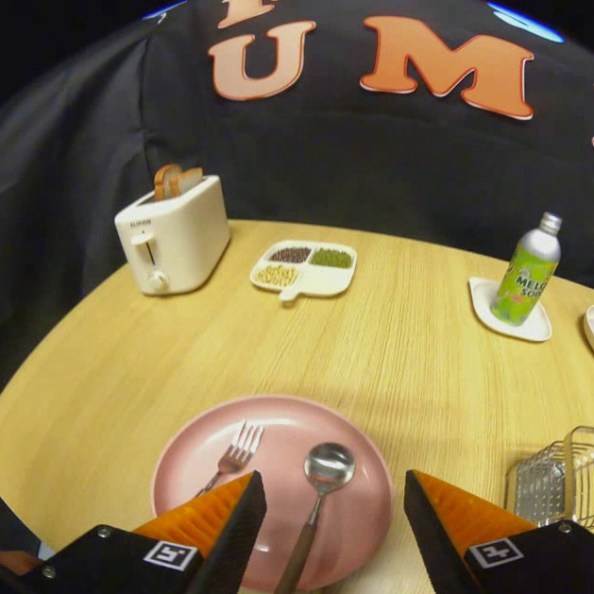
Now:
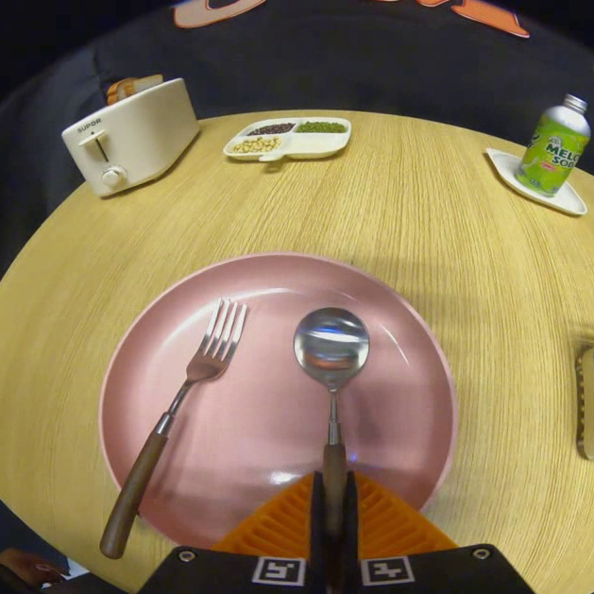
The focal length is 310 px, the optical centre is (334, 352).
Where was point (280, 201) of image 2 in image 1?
[292, 339]
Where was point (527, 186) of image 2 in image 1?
[498, 318]
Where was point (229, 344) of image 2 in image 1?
[248, 452]
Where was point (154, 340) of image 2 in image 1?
[194, 443]
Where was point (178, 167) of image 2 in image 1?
[212, 280]
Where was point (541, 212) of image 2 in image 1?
[505, 343]
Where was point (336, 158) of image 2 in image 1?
[340, 297]
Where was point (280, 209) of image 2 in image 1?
[292, 347]
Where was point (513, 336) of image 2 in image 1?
[453, 458]
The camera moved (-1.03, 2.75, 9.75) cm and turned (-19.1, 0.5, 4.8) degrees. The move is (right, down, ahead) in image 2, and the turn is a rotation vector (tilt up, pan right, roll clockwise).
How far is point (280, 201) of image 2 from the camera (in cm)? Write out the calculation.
Same point in image 1: (292, 339)
Lens distortion: too large to triangulate
Estimated depth ≈ 26.3 cm
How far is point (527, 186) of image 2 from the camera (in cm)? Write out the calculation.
Same point in image 1: (498, 318)
Lens distortion: too large to triangulate
Estimated depth ≈ 28.0 cm
